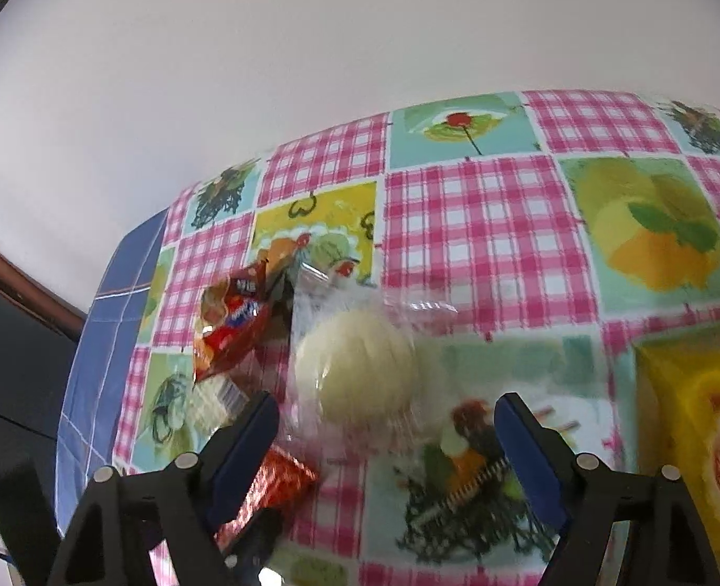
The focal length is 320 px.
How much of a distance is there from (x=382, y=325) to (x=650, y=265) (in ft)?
0.509

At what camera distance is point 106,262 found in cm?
58.8

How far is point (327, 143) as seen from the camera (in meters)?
0.274

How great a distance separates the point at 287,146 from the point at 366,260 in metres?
0.180

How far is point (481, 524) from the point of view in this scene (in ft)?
0.371

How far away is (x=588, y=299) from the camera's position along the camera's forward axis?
13.7 cm

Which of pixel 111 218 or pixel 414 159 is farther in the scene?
pixel 111 218

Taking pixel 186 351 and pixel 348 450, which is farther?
pixel 186 351

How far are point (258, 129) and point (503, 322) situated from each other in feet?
0.979

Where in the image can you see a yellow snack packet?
(719,435)

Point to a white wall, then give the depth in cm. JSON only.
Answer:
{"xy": [325, 68], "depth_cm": 23.8}

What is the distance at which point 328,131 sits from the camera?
0.933ft

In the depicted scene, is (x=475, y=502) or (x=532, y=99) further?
(x=532, y=99)

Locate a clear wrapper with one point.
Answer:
(357, 372)

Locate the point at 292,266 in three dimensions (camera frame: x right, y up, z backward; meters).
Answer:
(-0.050, 0.020, -0.231)

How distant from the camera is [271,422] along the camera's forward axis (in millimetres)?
101

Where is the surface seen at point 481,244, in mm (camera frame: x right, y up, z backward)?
(70, 28, -176)

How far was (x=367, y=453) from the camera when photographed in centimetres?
15.4

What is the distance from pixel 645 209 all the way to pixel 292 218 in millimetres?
256

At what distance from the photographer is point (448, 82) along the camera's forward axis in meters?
0.231
